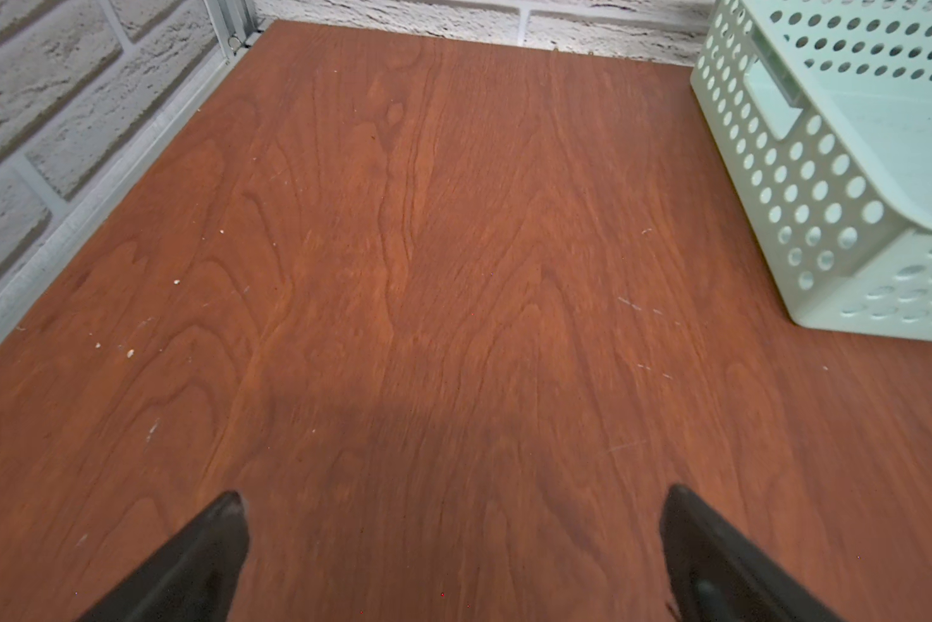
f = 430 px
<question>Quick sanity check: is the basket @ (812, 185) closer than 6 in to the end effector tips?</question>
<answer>no</answer>
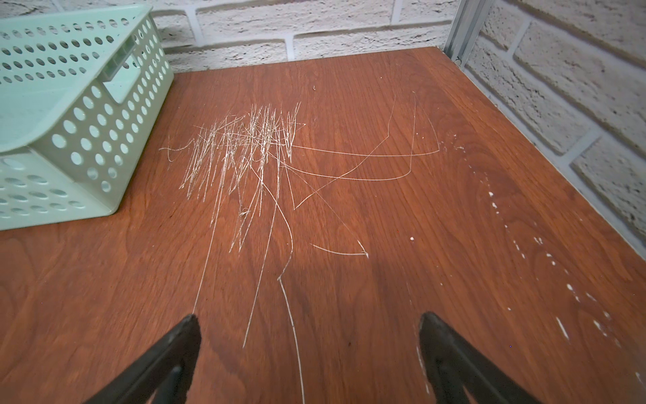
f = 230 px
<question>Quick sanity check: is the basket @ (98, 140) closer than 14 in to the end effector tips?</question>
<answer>yes</answer>
